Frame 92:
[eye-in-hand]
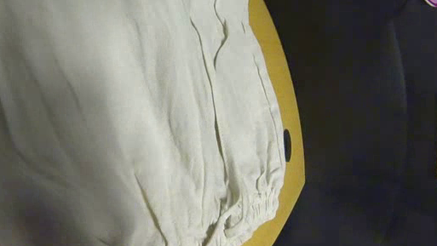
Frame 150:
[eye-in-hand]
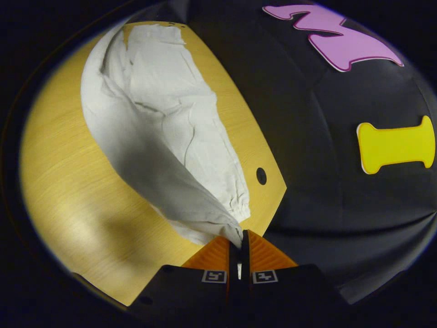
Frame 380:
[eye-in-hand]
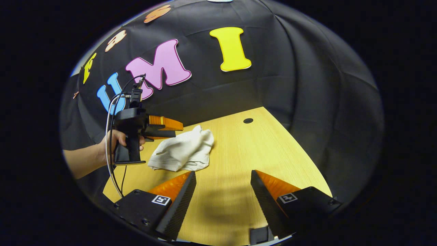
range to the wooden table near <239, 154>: 403 millimetres
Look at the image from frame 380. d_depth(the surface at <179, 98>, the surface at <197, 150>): 162 millimetres
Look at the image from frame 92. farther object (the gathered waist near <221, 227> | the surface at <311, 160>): the surface at <311, 160>
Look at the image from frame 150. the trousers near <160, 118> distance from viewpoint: 230 millimetres
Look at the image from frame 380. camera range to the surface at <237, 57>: 461 millimetres
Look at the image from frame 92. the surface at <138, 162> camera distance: 131 millimetres
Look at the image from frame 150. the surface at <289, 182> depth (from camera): 540 millimetres
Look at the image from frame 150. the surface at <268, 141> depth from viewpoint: 512 millimetres
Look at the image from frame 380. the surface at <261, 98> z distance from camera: 638 millimetres
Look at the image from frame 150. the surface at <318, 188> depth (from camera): 437 millimetres
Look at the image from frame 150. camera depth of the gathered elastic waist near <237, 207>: 280 millimetres
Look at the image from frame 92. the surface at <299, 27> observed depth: 504 millimetres
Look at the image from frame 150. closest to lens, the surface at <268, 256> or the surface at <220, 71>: the surface at <268, 256>
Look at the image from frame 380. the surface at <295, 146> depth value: 320 millimetres
